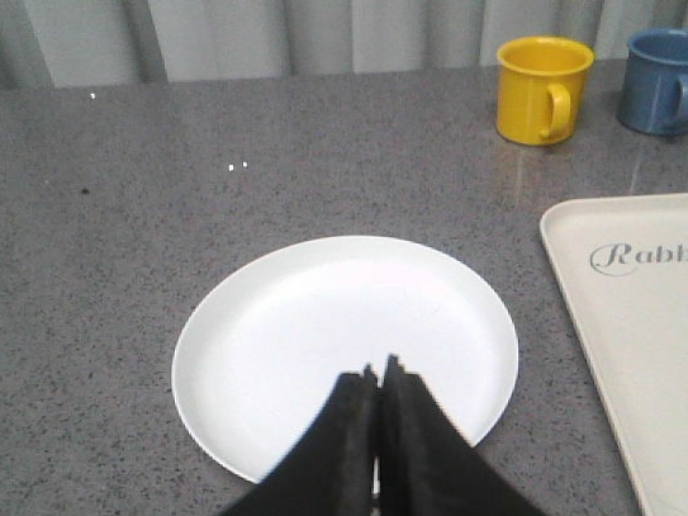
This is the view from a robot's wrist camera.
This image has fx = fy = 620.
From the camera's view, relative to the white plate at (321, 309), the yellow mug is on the right.
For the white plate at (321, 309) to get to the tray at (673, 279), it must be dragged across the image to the right.
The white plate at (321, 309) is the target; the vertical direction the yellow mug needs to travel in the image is down.
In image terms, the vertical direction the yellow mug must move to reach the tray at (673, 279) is down.
